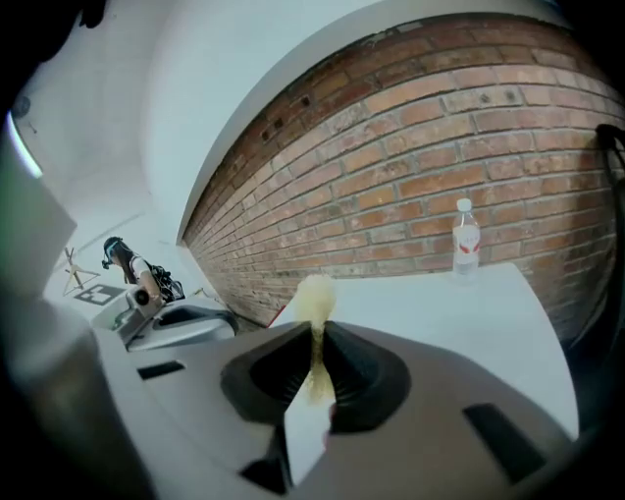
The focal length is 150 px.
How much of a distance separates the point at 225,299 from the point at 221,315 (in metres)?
2.39

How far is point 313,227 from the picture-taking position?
0.55m

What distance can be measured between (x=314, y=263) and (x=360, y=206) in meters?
0.32

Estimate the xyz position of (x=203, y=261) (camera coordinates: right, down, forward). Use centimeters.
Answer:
(-143.2, 15.6, 170.7)

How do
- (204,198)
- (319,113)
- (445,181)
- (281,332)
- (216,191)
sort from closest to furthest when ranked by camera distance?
1. (281,332)
2. (445,181)
3. (319,113)
4. (216,191)
5. (204,198)

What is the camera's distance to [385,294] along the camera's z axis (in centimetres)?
42.5

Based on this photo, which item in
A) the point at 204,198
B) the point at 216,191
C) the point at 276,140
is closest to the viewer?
the point at 276,140

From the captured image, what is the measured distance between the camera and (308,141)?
1.306 feet

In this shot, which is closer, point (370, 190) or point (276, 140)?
point (370, 190)

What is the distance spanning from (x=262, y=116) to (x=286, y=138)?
0.485 ft

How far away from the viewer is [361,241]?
1.566 ft

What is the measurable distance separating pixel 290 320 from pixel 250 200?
55.9 centimetres

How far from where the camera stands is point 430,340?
23.7 cm

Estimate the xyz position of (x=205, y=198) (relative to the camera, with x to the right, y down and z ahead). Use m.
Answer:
(-0.768, -0.363, 0.905)

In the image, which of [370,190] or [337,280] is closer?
[370,190]

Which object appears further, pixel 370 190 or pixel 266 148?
pixel 266 148

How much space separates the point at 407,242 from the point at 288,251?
0.50 metres

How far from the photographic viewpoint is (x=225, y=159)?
0.61 metres

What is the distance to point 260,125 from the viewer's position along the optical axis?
0.44m

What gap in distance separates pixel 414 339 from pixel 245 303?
162.2cm

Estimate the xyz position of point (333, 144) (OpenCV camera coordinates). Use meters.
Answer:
(0.057, -0.302, 0.370)

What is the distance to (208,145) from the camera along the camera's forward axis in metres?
0.42

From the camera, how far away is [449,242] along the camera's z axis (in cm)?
32.7
